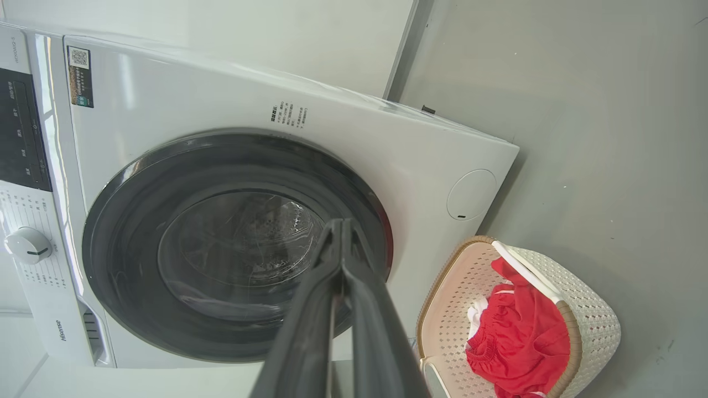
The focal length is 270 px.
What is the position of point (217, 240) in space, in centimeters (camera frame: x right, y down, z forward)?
(-24.3, 3.5, 48.3)

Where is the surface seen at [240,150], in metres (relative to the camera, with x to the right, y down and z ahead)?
(-0.154, -0.095, 0.366)

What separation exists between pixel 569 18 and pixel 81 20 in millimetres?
1243

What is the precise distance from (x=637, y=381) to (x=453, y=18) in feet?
3.034

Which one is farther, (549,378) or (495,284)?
(495,284)

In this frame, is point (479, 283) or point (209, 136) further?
point (479, 283)

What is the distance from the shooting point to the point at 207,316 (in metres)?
0.529

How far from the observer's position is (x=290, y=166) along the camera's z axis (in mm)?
399

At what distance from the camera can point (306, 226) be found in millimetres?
516

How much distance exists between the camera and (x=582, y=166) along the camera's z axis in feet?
1.407

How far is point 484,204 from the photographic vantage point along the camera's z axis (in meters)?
0.554

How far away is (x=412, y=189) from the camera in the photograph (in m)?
0.496

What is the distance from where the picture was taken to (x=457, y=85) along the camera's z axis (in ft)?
2.431

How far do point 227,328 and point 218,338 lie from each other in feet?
0.083

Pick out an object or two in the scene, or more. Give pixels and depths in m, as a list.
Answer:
- basket [592, 309]: 0.318 m

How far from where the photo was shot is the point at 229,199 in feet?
1.428

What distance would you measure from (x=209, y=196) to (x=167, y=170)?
69 millimetres

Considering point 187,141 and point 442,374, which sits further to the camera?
point 442,374
